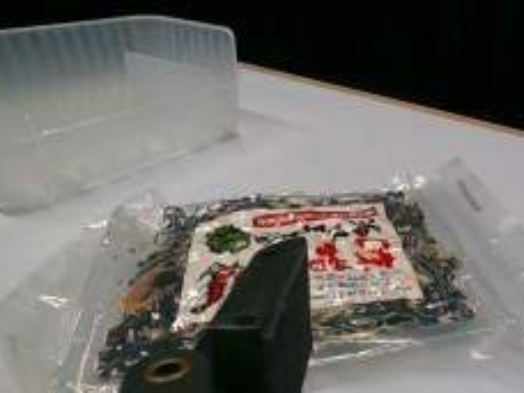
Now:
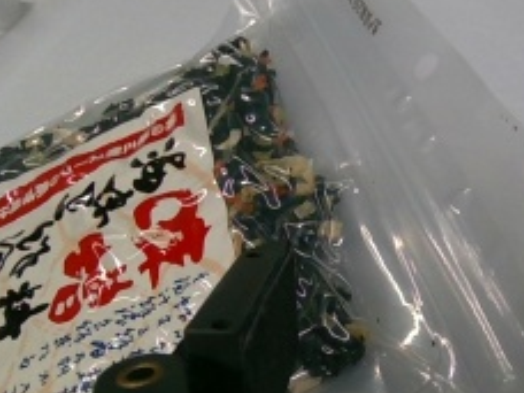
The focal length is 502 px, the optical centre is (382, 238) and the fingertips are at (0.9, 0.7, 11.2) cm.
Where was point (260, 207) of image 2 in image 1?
[422, 258]
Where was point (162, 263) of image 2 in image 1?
[370, 264]
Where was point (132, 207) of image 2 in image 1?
[352, 239]
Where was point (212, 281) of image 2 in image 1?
[400, 276]
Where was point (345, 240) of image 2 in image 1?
[464, 278]
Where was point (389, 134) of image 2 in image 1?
[482, 252]
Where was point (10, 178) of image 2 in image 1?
[264, 208]
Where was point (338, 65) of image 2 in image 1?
[455, 220]
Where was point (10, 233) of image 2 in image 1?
[271, 231]
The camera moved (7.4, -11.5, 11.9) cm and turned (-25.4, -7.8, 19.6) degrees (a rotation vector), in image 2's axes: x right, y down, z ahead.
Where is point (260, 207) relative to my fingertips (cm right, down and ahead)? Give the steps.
In image 1: (422, 258)
Lens distortion: small
Corrected for the turn = (422, 258) rotated by (25.4, 7.8, -19.6) degrees = (462, -4)
Shift in y = -4 - 207 = -211 px
Pixels from centre = -4 - 238 = -242 px
Depth = (focal length * move down - pixels from centre * move ahead) / shift = (502 * (-11.5) - (-242) * 11.9) / (-211) = (-5773 - (-2879.8)) / (-211) = -2893.2 / (-211) = 13.7 cm
Right of the camera = (x - centre x) * depth / focal length = (260 - 382) * 13.7 / 502 = -3.3 cm
Down from the camera = (y - centre y) * depth / focal length = (207 - 238) * 13.7 / 502 = -0.8 cm
Offset = (right, down, depth) - fingertips = (-3.3, -0.8, 13.7) - (0.9, 0.7, 11.2) = (-4.2, -1.5, 2.5) cm
If I closed now, would that point be between the fingertips? no
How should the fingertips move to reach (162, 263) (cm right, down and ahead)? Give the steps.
In image 1: (370, 264)
Lens distortion: small
Corrected for the turn = (370, 264) rotated by (25.4, 7.8, -19.6) degrees = (410, 25)
Shift in x = 410 - 162 = 248 px
Pixels from centre = 410 - 382 = 28 px
Depth = (focal length * move right - pixels from centre * move ahead) / shift = (502 * 7.4 - 28 * 11.9) / 248 = (3714.8 - 333.2) / 248 = 3381.6 / 248 = 13.6 cm
Right of the camera = (x - centre x) * depth / focal length = (162 - 382) * 13.6 / 502 = -6.0 cm
Down from the camera = (y - centre y) * depth / focal length = (263 - 238) * 13.6 / 502 = 0.7 cm
Offset = (right, down, depth) - fingertips = (-6.0, 0.7, 13.6) - (0.9, 0.7, 11.2) = (-6.9, 0.0, 2.4) cm
If I closed now, would that point be between the fingertips? no
